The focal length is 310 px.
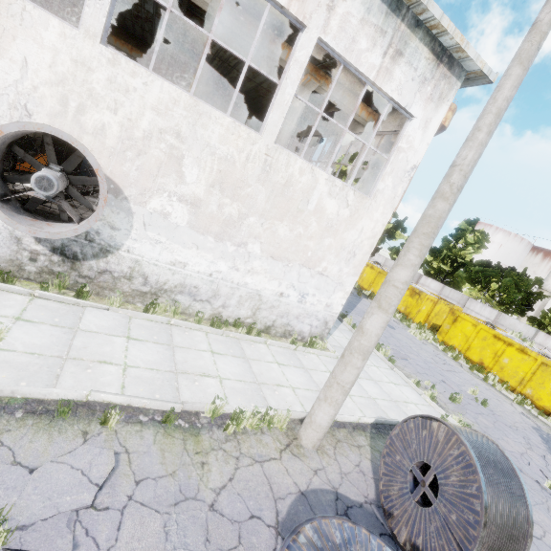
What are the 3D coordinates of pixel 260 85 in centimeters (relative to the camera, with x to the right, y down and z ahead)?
(-91, -1168, 1922)

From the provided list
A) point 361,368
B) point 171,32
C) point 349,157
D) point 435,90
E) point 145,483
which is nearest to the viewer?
point 145,483

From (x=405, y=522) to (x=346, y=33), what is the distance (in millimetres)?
10407

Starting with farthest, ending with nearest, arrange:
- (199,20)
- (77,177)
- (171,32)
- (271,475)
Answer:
(171,32) > (199,20) > (77,177) > (271,475)

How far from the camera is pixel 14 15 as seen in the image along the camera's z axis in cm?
568

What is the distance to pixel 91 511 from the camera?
3.49 m

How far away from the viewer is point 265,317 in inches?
394

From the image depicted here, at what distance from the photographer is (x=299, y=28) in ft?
24.6

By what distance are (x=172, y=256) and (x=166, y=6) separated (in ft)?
17.7

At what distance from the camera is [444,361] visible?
1724 cm

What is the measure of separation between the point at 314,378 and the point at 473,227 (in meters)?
32.8

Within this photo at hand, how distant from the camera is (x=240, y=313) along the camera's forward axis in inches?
379

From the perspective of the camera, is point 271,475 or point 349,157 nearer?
point 271,475

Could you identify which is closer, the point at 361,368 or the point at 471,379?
the point at 361,368

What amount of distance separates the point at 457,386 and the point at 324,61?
50.5 ft

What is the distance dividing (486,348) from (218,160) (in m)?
20.1

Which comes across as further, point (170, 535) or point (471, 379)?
point (471, 379)

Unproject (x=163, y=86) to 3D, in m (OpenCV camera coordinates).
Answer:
(-2.46, -4.12, 6.83)

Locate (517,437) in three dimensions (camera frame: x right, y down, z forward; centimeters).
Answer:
(903, 608, 1123)

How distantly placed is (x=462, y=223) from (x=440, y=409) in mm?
29021

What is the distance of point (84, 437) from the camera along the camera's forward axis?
4273 millimetres

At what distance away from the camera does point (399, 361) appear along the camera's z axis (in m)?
13.8

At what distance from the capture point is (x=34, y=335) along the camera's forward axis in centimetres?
571
